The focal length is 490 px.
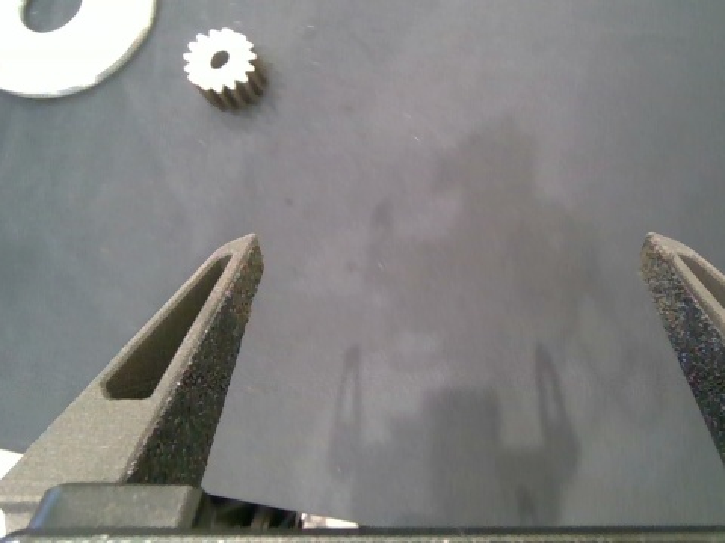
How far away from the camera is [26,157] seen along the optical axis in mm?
337

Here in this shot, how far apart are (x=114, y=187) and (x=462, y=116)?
8.74 inches

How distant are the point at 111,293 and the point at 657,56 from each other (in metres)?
0.361

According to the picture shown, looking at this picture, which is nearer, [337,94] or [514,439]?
[514,439]

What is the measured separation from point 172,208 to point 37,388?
0.423 ft

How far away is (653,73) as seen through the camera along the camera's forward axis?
0.926 feet

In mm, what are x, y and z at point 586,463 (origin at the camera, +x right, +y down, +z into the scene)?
(116, 99, 242)

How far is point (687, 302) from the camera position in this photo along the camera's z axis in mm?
96

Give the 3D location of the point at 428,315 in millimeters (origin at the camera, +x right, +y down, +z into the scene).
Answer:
(37, 25, 272)

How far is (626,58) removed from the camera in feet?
0.942

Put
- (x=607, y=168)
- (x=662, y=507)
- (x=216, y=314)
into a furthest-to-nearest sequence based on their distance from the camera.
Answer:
(x=607, y=168) > (x=662, y=507) > (x=216, y=314)

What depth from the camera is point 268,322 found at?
0.286 metres

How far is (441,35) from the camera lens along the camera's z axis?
30.9 cm

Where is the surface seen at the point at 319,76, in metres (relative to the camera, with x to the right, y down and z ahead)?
(-0.027, -0.125, 0.317)

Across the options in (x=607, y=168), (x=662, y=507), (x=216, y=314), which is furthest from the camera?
(x=607, y=168)

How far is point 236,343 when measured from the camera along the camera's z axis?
11.1cm

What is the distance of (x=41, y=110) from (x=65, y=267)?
0.371ft

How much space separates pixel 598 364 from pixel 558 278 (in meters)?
0.051

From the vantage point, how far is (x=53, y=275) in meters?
0.314

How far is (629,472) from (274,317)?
20.7cm

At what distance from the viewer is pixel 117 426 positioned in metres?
0.075

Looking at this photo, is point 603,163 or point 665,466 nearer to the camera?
point 665,466
